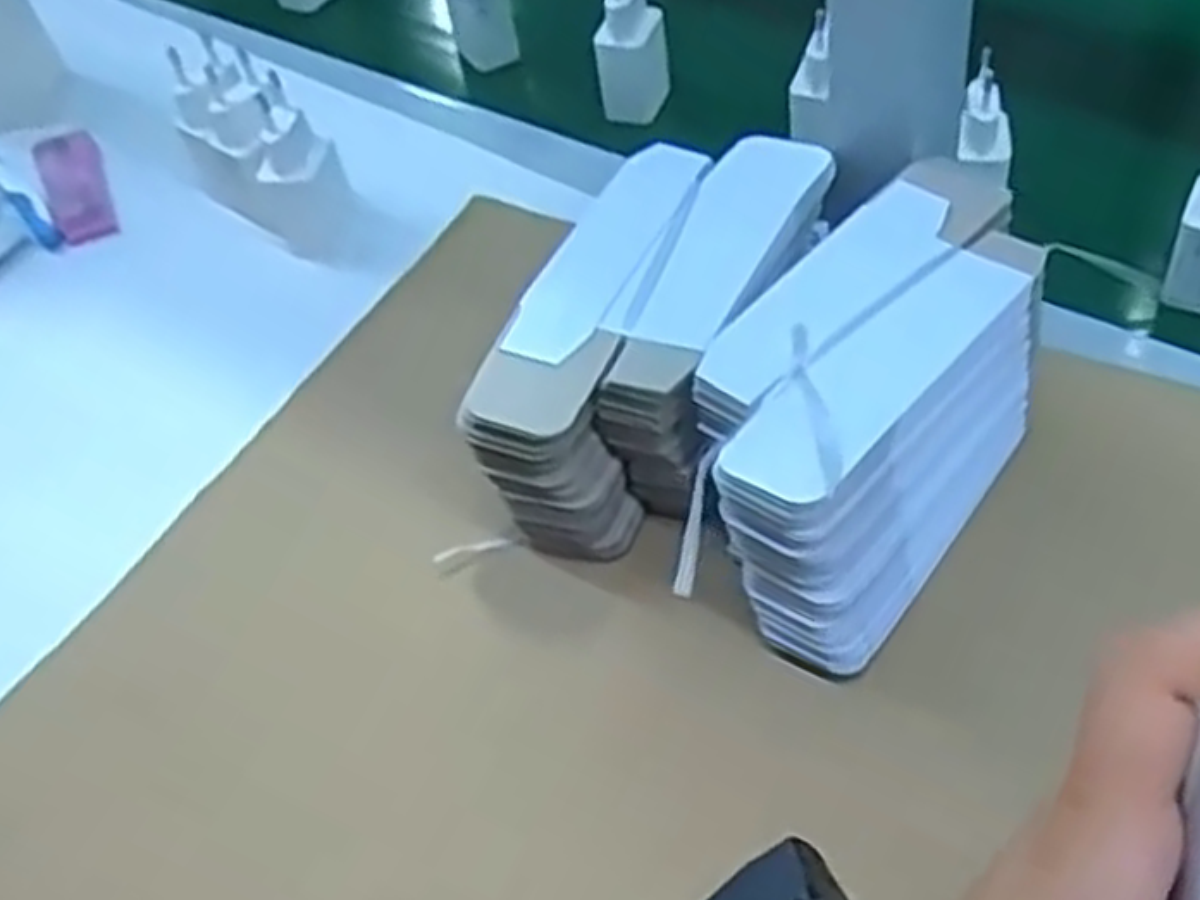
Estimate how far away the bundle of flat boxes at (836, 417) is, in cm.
44.9
